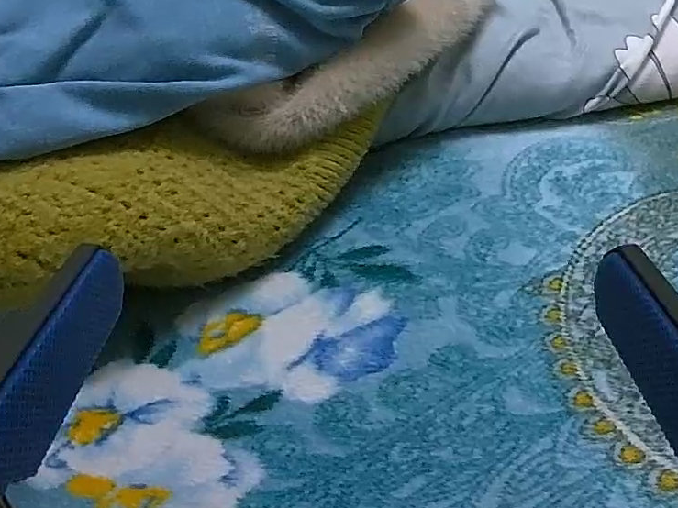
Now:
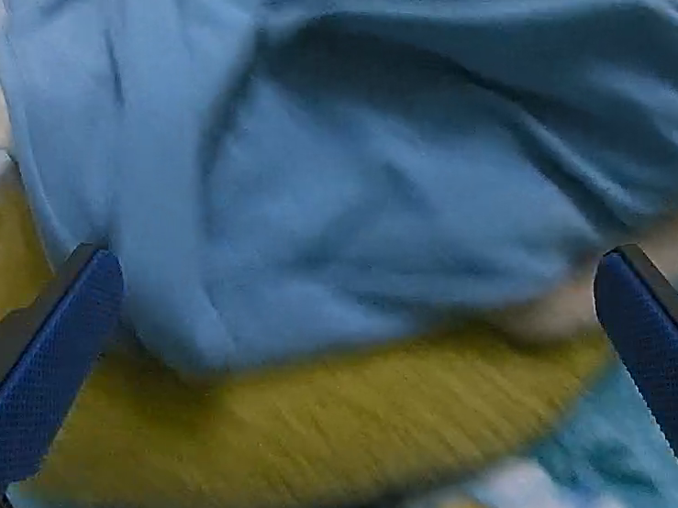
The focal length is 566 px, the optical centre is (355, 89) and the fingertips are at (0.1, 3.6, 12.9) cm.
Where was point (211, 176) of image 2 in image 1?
out of view
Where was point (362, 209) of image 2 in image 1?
[89, 30]
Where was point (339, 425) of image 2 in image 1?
[77, 203]
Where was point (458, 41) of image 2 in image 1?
out of view
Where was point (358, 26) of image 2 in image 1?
out of view
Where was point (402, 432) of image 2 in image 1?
[135, 212]
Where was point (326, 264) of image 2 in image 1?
[61, 74]
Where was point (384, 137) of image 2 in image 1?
out of view
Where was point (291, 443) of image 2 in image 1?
[37, 216]
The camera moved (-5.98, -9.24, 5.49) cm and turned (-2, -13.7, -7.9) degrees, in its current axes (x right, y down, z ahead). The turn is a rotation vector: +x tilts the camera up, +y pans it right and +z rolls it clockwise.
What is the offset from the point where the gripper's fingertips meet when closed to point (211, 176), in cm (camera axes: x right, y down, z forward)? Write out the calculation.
Same point in image 1: out of view, so can't triangulate
Depth by eye ≈ 19.5 cm
Right of the camera ≈ -5.1 cm
Down from the camera ≈ 3.1 cm
From the fingertips = (right, down, depth) - fingertips = (-5.1, 3.1, 19.5) - (0.1, 3.6, 12.9) = (-5.2, -0.5, 6.6) cm
If I closed now, would that point be between the fingertips? no
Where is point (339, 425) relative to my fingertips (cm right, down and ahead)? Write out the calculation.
Same point in image 1: (77, 203)
Lens distortion: too large to triangulate
Depth by eye ≈ 17.2 cm
Right of the camera ≈ -0.6 cm
Down from the camera ≈ 11.7 cm
From the fingertips = (right, down, depth) - fingertips = (-0.6, 11.7, 17.2) - (0.1, 3.6, 12.9) = (-0.7, 8.1, 4.3) cm
If I closed now, would that point be between the fingertips? no
